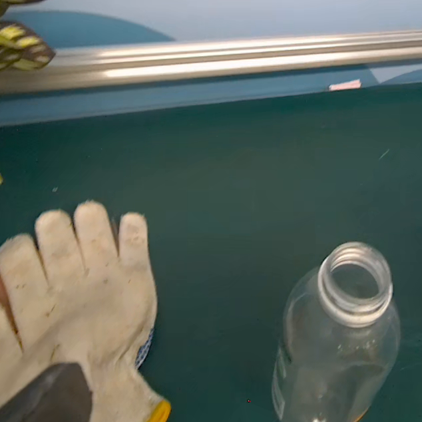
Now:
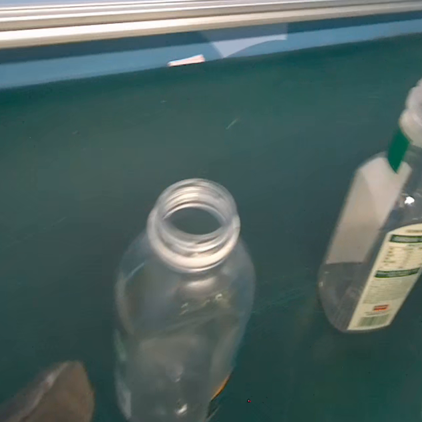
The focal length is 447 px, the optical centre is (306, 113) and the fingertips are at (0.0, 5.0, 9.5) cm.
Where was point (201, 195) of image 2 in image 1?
[362, 256]
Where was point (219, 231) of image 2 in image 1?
[376, 297]
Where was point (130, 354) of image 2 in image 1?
[290, 374]
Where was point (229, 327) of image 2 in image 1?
[374, 373]
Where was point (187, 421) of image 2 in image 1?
out of view
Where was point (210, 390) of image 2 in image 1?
[350, 418]
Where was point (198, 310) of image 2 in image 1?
[349, 354]
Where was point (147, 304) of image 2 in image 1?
[308, 338]
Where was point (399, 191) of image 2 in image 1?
out of view
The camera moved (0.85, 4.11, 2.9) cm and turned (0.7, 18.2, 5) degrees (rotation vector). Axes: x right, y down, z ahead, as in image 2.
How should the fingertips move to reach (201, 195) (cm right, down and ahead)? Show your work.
Match in image 1: (362, 256)
Lens distortion: small
With the camera's turn undone = (362, 256) rotated by (-0.7, -18.2, -5) degrees = (232, 264)
Disparity in y = 264 − 195 = 69 px
Pixels from centre = 264 − 113 = 151 px
Depth = (focal length × move down − pixels from centre × move ahead) ÷ disparity = (447 × 4.11 − 151 × 2.9) ÷ 69 = (1837.17 − 437.9) ÷ 69 = 1399.27 ÷ 69 = 20.3 cm
Right of the camera ≈ -4.7 cm
Down from the camera ≈ 3.4 cm
Offset = (right, down, depth) − fingertips = (-4.7, 3.4, 20.3) − (0.0, 5.0, 9.5) = (-4.7, -1.6, 10.8) cm
Would closing now pinch that exact spot? no
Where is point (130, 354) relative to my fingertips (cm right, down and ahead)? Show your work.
Match in image 1: (290, 374)
Lens distortion: small, but non-square pixels can throw off triangulation
Depth ≈ 22.7 cm
Right of the camera ≈ -8.9 cm
Down from the camera ≈ 11.4 cm
Offset = (right, down, depth) − fingertips = (-8.9, 11.4, 22.7) − (0.0, 5.0, 9.5) = (-8.9, 6.4, 13.2) cm
Would closing now pinch that exact spot? no
